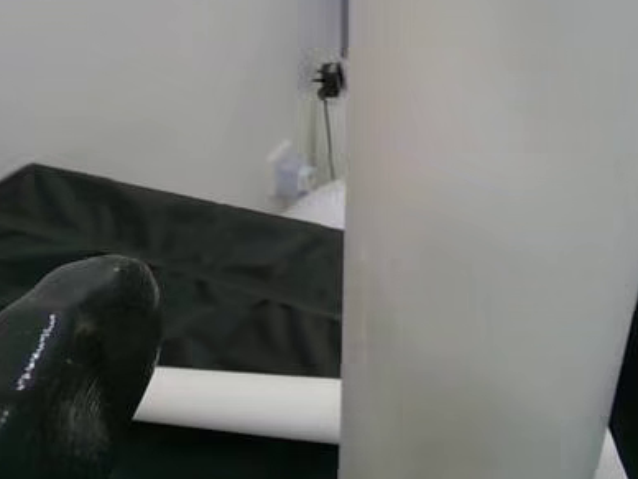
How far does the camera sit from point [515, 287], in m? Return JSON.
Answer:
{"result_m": 0.064}
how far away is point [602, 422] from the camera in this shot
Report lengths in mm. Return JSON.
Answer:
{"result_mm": 75}
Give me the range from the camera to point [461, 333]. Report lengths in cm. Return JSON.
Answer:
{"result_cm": 6.7}
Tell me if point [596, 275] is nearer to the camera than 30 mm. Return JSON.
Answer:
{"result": false}
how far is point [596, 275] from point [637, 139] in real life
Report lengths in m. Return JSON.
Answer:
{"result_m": 0.013}
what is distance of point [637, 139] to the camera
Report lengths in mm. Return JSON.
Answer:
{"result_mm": 62}
